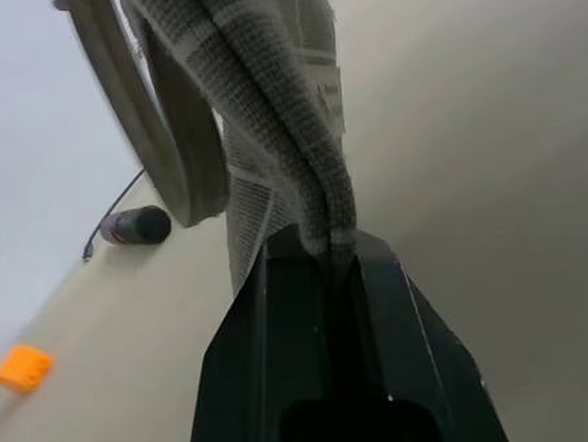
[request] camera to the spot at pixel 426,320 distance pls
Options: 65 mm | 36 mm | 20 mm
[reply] 65 mm
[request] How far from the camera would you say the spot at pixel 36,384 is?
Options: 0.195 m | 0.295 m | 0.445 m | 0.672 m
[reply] 0.445 m
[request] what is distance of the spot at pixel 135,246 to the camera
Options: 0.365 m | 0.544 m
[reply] 0.544 m
